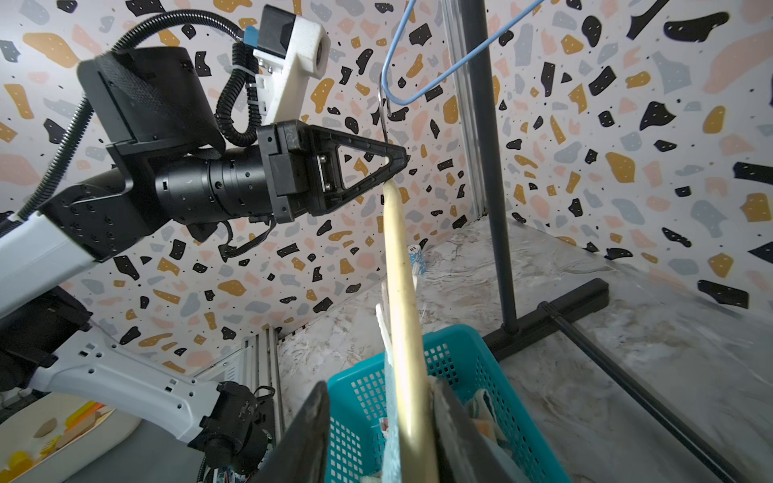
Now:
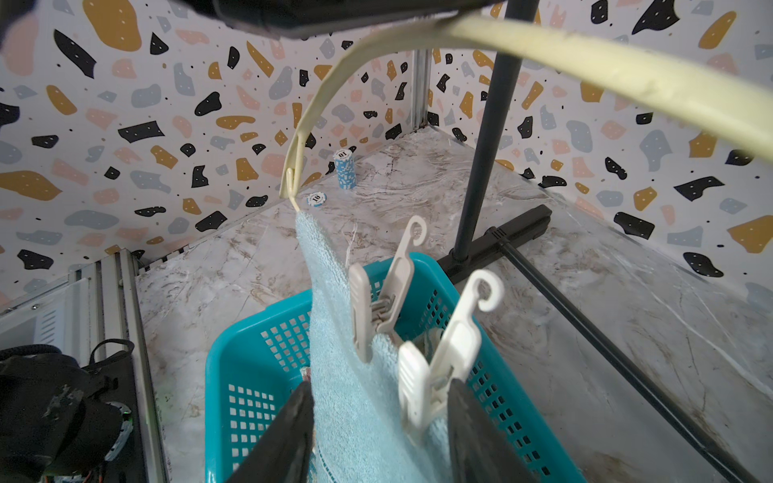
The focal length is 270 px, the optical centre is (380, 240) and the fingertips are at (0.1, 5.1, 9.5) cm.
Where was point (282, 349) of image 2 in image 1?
[365, 398]
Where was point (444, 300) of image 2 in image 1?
[485, 365]
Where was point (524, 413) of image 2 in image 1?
[545, 459]
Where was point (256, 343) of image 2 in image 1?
[347, 391]
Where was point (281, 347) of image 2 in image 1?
[364, 397]
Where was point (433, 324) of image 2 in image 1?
[484, 387]
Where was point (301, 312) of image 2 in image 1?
[376, 369]
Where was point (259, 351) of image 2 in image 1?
[350, 397]
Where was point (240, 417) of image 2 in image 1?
[336, 447]
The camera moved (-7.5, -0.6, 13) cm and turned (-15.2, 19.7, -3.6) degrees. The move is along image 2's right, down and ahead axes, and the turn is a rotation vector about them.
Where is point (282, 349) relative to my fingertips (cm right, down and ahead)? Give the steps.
Match in image 1: (365, 398)
Lens distortion: small, but non-square pixels can throw off triangulation
Estimated depth ≈ 32.0 cm
Right of the camera ≈ -11.7 cm
Down from the camera ≈ 12.0 cm
Offset = (right, down, depth) − fingertips = (-11.7, 12.0, 32.0) − (0.1, 5.1, 9.5) = (-11.8, 6.9, 22.5) cm
Between the fingers? no
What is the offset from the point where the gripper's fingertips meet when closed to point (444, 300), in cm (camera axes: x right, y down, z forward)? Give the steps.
Match in image 1: (485, 365)
Lens distortion: small
Without the rotation = (485, 365) rotated by (15.2, -19.7, 3.6) degrees = (378, 283)
Disparity in x = 378 − 444 = -66 px
Pixels from centre = 378 − 380 = -2 px
Depth = (focal length × move right − pixels from centre × move ahead) ÷ disparity = (270 × (-7.5) − (-2) × 13) ÷ (-66) = (-2025 − (-26)) ÷ (-66) = -1999 ÷ (-66) = 30.3 cm
Right of the camera ≈ 7.1 cm
Down from the camera ≈ 6.3 cm
Offset = (right, down, depth) − fingertips = (7.1, 6.3, 30.3) − (0.1, 5.1, 9.5) = (7.0, 1.2, 20.8) cm
Between the fingers? no
